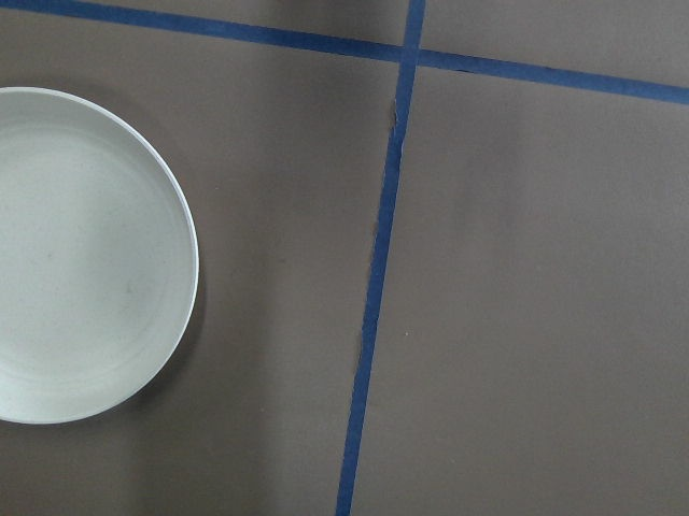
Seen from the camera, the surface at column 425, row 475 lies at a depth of 0.339 meters.
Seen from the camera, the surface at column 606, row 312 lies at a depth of 0.330 meters.
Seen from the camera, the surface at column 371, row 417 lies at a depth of 0.336 meters.
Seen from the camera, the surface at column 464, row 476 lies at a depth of 0.339 meters.
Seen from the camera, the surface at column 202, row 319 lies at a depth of 0.332 meters.
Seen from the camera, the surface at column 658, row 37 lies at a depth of 0.312 meters.
